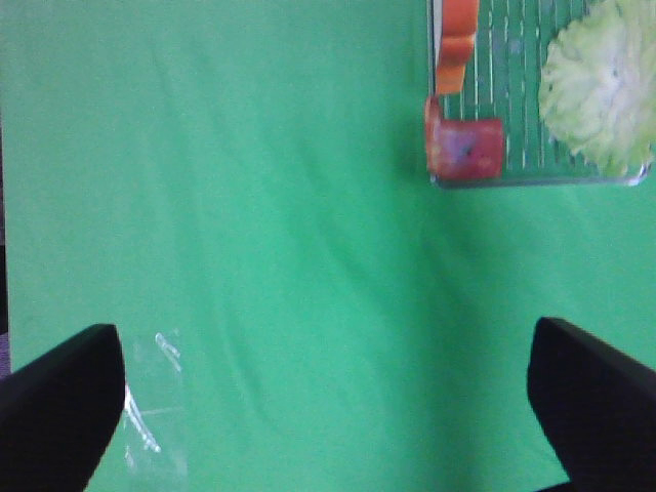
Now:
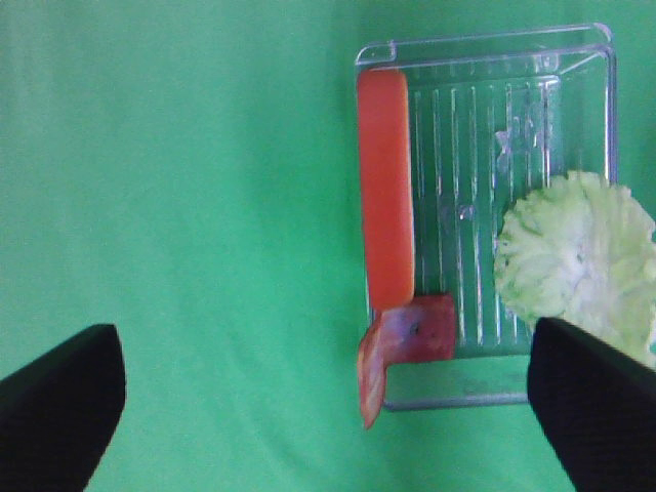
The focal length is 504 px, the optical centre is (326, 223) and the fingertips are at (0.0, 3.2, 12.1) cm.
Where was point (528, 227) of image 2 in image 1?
[569, 55]
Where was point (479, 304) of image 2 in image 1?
[524, 131]
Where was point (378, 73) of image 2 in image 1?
out of view
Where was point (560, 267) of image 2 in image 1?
[597, 87]
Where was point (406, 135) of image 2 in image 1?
out of view
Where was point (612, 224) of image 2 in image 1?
[643, 22]
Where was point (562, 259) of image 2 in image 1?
[599, 79]
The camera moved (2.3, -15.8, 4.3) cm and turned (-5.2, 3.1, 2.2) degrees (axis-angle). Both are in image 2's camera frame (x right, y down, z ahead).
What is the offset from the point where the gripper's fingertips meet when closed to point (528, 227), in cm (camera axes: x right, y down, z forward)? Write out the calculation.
In image 1: (569, 55)
Lens distortion: small
With the camera's turn undone = (569, 55) rotated by (5.2, -3.1, -2.2) degrees = (537, -2)
Disparity in y = -2 − 227 = -229 px
Pixels from centre = -2 − 223 = -225 px
Depth = (focal length × move down − pixels from centre × move ahead) ÷ disparity = (504 × (-15.8) − (-225) × 4.3) ÷ (-229) = (-7963.2 − (-967.5)) ÷ (-229) = -6995.7 ÷ (-229) = 30.5 cm
Right of the camera = (x − centre x) × depth ÷ focal length = (528 − 326) × 30.5 ÷ 504 = 12.2 cm
Down from the camera = (y − centre y) × depth ÷ focal length = (227 − 223) × 30.5 ÷ 504 = 0.2 cm
From the fingertips = (right, down, depth) − fingertips = (12.2, 0.2, 30.5) − (0.0, 3.2, 12.1) = (12.2, -3.0, 18.4) cm
Would the fingertips close on that exact spot? no
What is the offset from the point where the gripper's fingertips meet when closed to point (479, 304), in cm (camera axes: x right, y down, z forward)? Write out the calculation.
In image 1: (524, 131)
Lens distortion: small
With the camera's turn undone = (524, 131) rotated by (5.2, -3.1, -2.2) degrees = (492, 78)
Disparity in y = 78 − 304 = -226 px
Pixels from centre = 78 − 223 = -145 px
Depth = (focal length × move down − pixels from centre × move ahead) ÷ disparity = (504 × (-15.8) − (-145) × 4.3) ÷ (-226) = (-7963.2 − (-623.5)) ÷ (-226) = -7339.7 ÷ (-226) = 32.5 cm
Right of the camera = (x − centre x) × depth ÷ focal length = (479 − 326) × 32.5 ÷ 504 = 9.9 cm
Down from the camera = (y − centre y) × depth ÷ focal length = (304 − 223) × 32.5 ÷ 504 = 5.2 cm
From the fingertips = (right, down, depth) − fingertips = (9.9, 5.2, 32.5) − (0.0, 3.2, 12.1) = (9.9, 2.0, 20.4) cm
Would the fingertips close on that exact spot? no
